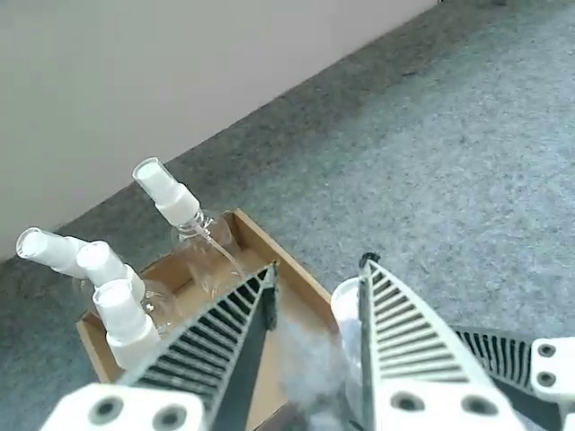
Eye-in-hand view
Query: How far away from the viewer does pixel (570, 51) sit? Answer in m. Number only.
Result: 0.456
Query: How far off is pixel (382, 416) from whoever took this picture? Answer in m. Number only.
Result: 0.071
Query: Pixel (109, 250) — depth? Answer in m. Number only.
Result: 0.211
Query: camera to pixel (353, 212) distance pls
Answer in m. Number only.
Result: 0.372
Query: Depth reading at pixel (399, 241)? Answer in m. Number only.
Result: 0.344
